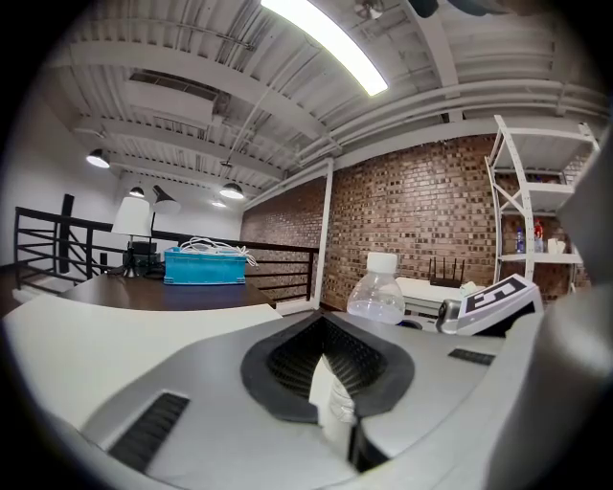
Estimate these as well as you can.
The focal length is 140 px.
depth of the point at (225, 200)
In feet, please.
Answer:
14 feet
depth of the point at (326, 279)
In feet, please.
Answer:
7 feet
depth of the point at (362, 149)
In feet, please.
Answer:
6 feet
depth of the point at (266, 213)
In feet, please.
Answer:
13 feet
depth of the point at (363, 227)
In feet, please.
Answer:
6 feet
depth of the point at (240, 189)
In feet, please.
Answer:
8 feet
The point at (225, 200) is how far from the point at (255, 293)? In feet, please.
Answer:
16 feet
